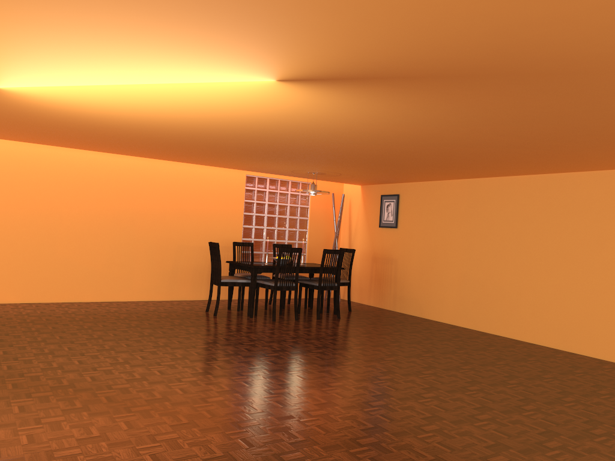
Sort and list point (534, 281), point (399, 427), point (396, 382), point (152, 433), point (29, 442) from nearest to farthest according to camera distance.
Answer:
point (29, 442) < point (152, 433) < point (399, 427) < point (396, 382) < point (534, 281)

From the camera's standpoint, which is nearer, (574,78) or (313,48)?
(313,48)

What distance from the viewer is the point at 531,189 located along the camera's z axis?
18.0 feet

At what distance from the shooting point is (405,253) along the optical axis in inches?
275

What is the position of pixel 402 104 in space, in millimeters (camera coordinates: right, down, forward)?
(524, -696, 2932)

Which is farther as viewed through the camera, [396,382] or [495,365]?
[495,365]

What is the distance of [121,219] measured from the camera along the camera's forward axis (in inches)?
252

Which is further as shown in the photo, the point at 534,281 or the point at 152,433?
the point at 534,281

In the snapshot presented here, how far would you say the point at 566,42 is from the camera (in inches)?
75.3

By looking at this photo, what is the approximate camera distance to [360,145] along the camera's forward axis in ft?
14.3

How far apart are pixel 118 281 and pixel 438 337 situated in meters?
3.77

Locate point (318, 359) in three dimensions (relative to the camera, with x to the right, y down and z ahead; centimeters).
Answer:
(8, 100, 411)

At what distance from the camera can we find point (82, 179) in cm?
616

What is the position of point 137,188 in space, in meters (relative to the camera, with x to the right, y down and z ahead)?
(-2.08, -0.51, 6.50)

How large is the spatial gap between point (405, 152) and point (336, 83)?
2091 mm

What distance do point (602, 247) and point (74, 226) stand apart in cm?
552

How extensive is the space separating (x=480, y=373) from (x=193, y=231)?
416 cm

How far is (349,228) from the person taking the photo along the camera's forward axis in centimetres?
801

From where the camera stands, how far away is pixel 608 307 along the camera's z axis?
4.78 metres

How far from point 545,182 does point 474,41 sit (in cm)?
385

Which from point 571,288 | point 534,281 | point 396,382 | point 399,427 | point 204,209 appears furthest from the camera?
point 204,209

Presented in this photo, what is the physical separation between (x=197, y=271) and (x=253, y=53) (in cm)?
502

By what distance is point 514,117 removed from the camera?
121 inches
